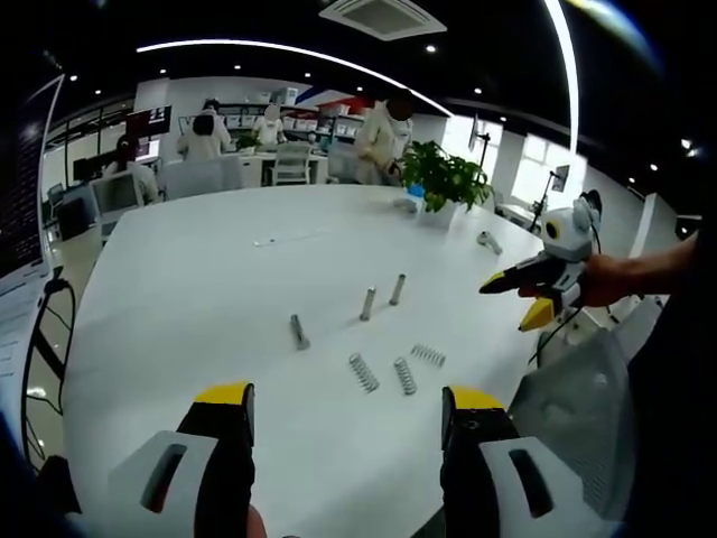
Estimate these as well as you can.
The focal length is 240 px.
What depth would a depth sensor at the camera report for the spot at x=437, y=248? Use inches. Format: JSON
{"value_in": 27.6}
I'd like to know which is nearer the camera: the spot at x=267, y=94 or the spot at x=524, y=355. Format: JSON
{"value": "spot at x=524, y=355"}
Would the spot at x=515, y=127 be farther from the viewpoint than the spot at x=291, y=206? Format: JSON
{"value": true}
Depth to the spot at x=189, y=150, please. Use inches. Format: JSON
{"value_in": 65.9}
What's the distance from my viewpoint to the spot at x=425, y=209? Use inches. Format: JSON
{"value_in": 34.1}
What's the as-the-crow-flies distance from the spot at x=425, y=209 to the spot at x=437, y=248? Use inches. Format: JSON
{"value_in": 9.5}
